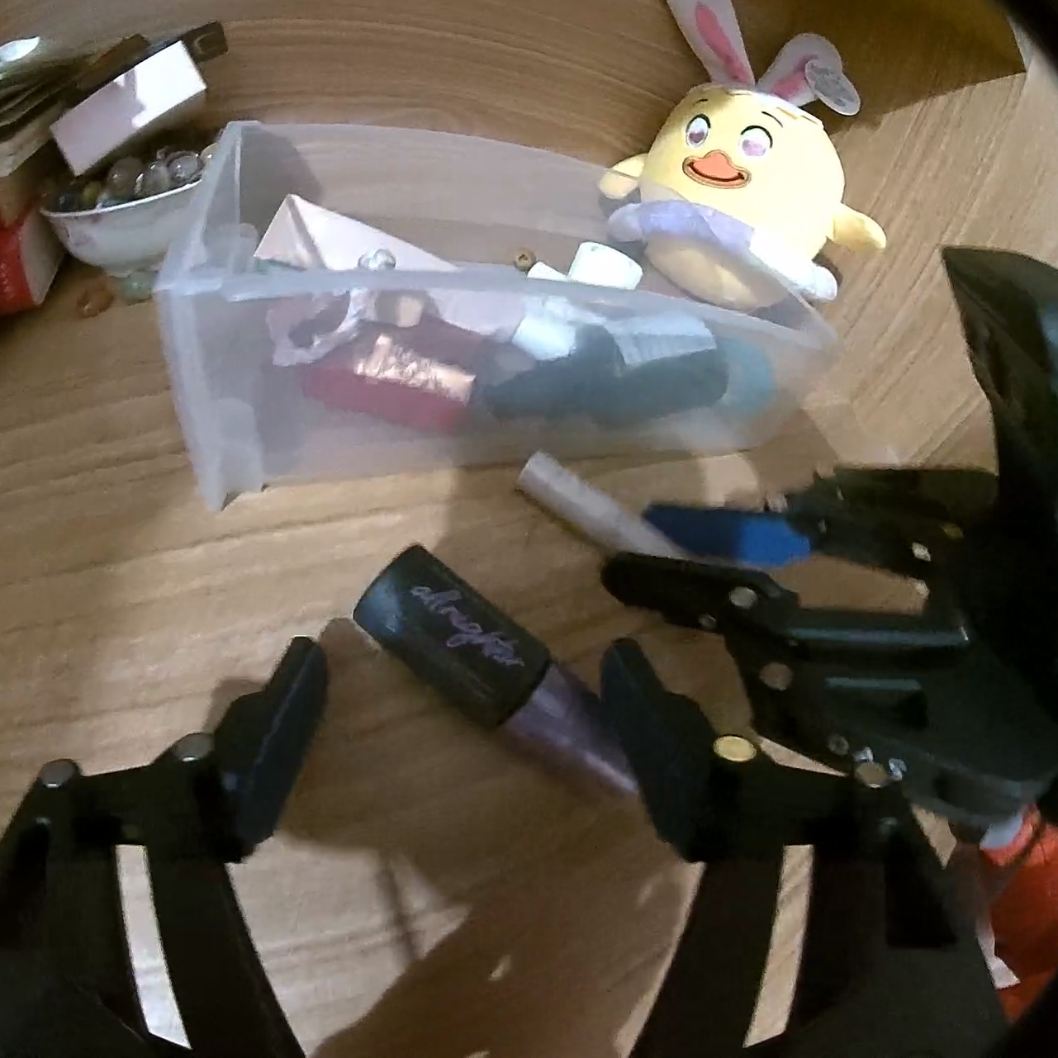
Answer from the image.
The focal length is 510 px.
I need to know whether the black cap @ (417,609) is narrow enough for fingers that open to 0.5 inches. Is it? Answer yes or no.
no
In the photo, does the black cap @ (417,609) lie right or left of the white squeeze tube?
left
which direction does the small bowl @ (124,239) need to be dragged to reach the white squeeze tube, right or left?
right
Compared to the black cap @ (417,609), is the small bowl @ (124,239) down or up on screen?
up
